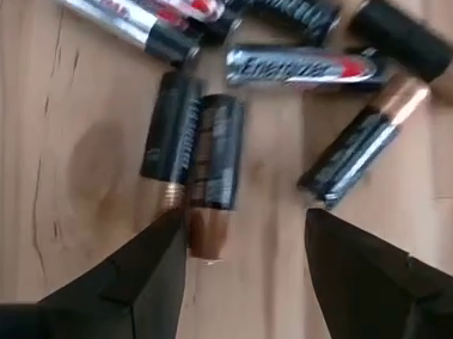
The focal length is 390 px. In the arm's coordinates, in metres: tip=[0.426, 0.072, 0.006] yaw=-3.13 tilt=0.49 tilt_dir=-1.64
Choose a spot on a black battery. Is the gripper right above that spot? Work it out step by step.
Black battery: at (210, 170)
Where the gripper would land: (247, 223)
Offset right in the image: about -0.012 m
Offset up in the image: about 0.015 m
Image right, in the arm's axes = (cos(yaw), sin(yaw)) = (cos(-3.13), sin(-3.13)) = (-1.000, -0.012)
Image up, in the arm's axes = (-sin(yaw), cos(yaw)) = (0.012, -1.000)
Move = offset right * image right + offset up * image up = -0.012 * (-1.000, -0.012) + 0.015 * (0.012, -1.000) = (0.012, -0.015) m
Target = tip + move = (0.426, 0.072) + (0.012, -0.015) = (0.438, 0.057) m
Length of the move = sqrt(0.012^2 + (-0.015)^2) = 0.019 m
Lined up (within 0.02 m)? 0.019 < 0.02, so yes
